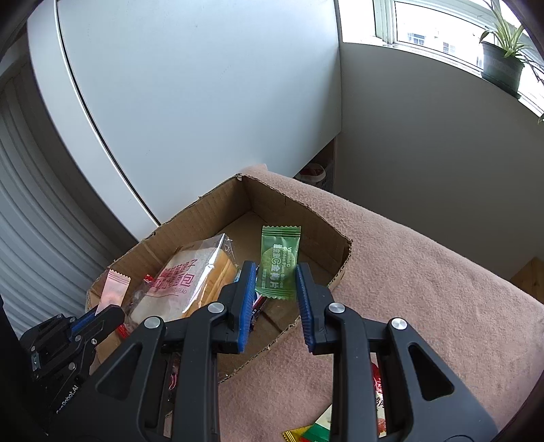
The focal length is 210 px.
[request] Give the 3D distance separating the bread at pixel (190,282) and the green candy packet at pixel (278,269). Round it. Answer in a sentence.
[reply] The distance of the bread at pixel (190,282) from the green candy packet at pixel (278,269) is about 8 cm.
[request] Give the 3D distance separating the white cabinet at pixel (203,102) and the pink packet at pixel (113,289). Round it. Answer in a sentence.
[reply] The distance of the white cabinet at pixel (203,102) from the pink packet at pixel (113,289) is about 26 cm.
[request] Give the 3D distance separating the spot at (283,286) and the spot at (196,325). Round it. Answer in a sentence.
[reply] The distance of the spot at (283,286) from the spot at (196,325) is about 6 cm.
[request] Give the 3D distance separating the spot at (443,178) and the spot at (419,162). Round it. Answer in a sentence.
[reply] The distance of the spot at (443,178) from the spot at (419,162) is about 10 cm.
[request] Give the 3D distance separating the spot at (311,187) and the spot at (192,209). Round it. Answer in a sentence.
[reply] The distance of the spot at (311,187) from the spot at (192,209) is about 17 cm.
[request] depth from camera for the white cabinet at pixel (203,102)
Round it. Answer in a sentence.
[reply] The range from the camera to the white cabinet at pixel (203,102) is 26 cm.
